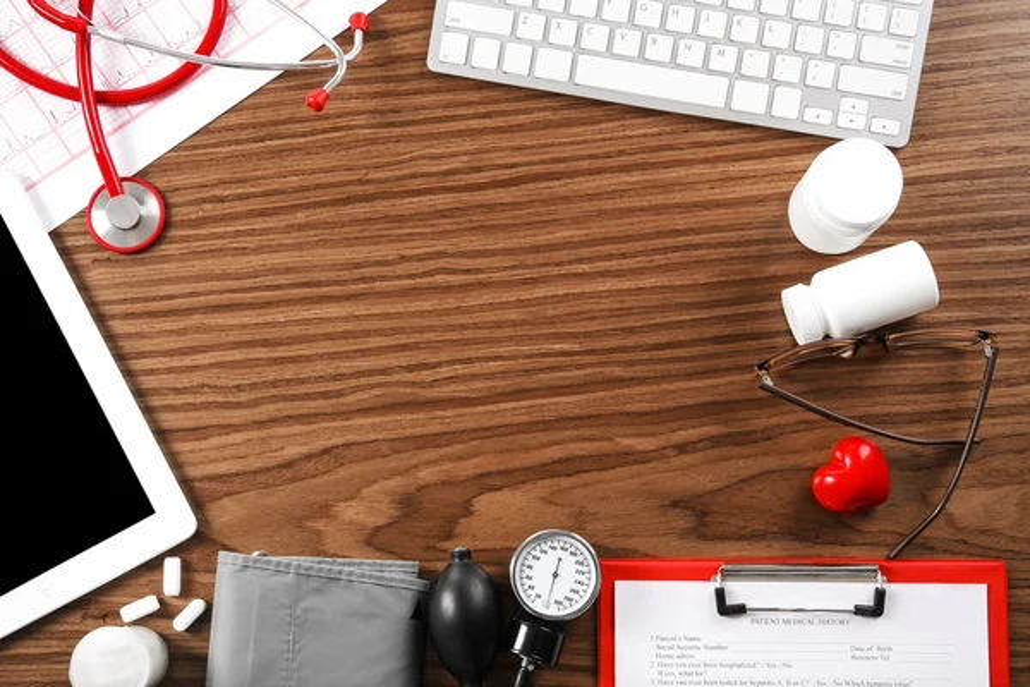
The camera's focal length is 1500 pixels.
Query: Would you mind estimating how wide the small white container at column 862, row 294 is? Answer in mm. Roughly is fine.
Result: 41 millimeters
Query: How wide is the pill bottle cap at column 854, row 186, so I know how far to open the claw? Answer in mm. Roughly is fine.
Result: 51 millimeters
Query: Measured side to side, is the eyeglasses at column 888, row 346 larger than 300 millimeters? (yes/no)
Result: No
